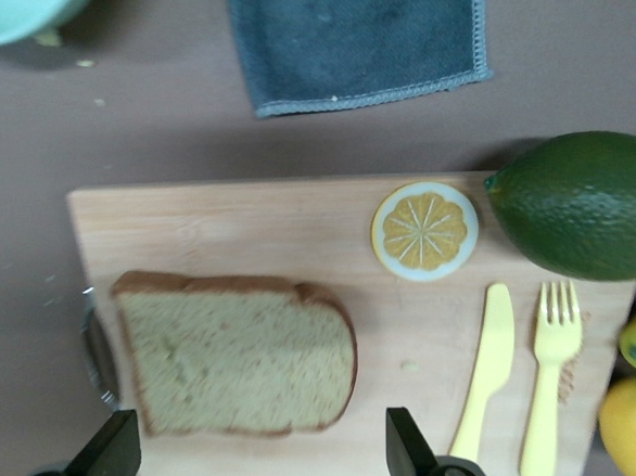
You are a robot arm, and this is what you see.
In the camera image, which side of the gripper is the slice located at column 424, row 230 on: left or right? right
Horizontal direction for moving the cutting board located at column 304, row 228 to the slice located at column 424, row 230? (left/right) right
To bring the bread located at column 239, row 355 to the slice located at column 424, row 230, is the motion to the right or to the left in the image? right
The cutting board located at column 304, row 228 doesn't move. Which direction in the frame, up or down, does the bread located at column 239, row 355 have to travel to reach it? up
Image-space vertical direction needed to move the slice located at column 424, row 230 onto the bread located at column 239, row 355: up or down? down
